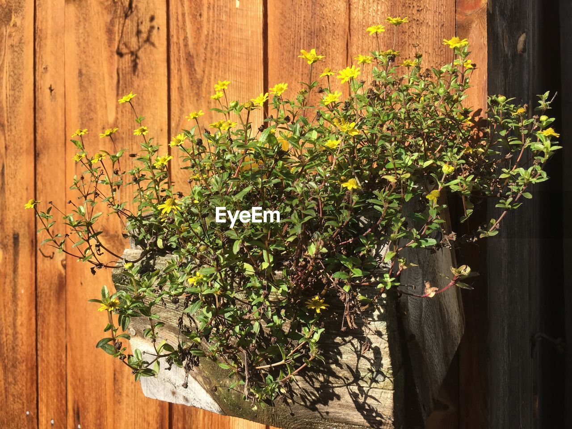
1. Depth estimate for pixel (316, 226), please. No need to be exact.
82 centimetres.
2. camera to the green foliage clump distance pls
No need to be exact.
83 centimetres.
3. Judge whether pixel (221, 158) lies more than 210 centimetres away from the camera.
No.
4. which is deeper pixel (182, 216) or pixel (435, 5)
Pixel (435, 5).
5. Judging from the image, how far is the green foliage clump located at (313, 197) from pixel (221, 158)? No need to be exact.
14 centimetres.
6. How far apart are pixel (182, 216) and pixel (435, 5) in real space, point to point? No need to be exact.
44 centimetres.
